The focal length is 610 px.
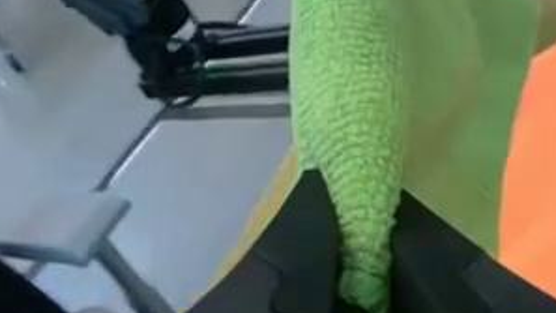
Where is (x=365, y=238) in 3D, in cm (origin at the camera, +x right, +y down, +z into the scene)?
(1.3, 1.2, 8.7)

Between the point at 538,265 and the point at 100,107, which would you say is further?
the point at 100,107

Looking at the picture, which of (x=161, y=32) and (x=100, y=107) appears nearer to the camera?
(x=161, y=32)

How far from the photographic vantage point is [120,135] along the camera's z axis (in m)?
2.373

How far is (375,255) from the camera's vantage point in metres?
0.086

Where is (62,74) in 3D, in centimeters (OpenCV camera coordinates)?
(-111.4, -43.1, 315.3)

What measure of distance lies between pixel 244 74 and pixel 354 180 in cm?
42.0

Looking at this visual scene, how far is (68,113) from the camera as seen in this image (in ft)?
9.032

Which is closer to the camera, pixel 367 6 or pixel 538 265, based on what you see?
pixel 367 6

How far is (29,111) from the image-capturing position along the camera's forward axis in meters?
3.001

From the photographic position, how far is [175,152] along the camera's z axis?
7.113 ft

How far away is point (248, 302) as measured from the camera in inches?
2.51

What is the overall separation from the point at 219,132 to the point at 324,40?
202.7cm

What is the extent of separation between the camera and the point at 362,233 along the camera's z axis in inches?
3.51

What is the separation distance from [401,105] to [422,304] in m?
0.045

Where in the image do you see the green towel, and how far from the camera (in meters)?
(352,259), 0.083 meters

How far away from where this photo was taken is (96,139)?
7.999 feet

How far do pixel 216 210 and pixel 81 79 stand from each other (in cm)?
150.2
